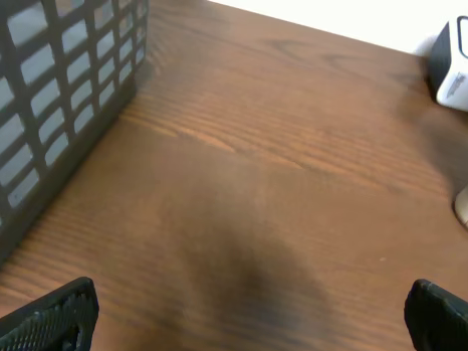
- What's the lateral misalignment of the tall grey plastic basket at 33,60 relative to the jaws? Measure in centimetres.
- 11.1 cm to the left or so.
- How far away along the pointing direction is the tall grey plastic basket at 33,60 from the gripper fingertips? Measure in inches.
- 4.2 in or so.
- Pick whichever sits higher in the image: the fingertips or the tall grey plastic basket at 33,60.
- The tall grey plastic basket at 33,60 is higher in the image.
